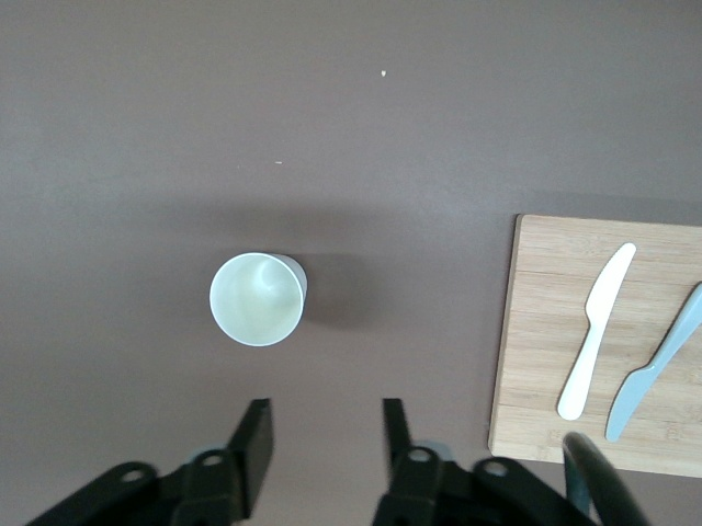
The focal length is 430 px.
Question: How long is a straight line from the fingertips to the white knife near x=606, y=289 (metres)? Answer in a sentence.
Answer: Distance from the claw tips to the white knife near x=606, y=289 is estimated at 0.325 m.

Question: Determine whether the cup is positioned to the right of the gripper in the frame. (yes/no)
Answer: no

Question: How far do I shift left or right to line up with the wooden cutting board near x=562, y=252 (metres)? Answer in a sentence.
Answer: Lining my fingers up with the wooden cutting board takes a sideways move of 0.201 m to the right.

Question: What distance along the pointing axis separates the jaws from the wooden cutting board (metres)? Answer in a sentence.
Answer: The fingertips would come level with the wooden cutting board after a forward move of 0.222 m.

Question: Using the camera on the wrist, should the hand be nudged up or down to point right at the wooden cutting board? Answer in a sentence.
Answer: To aim directly at the wooden cutting board, the end effector must shift, in its own camera frame, up.

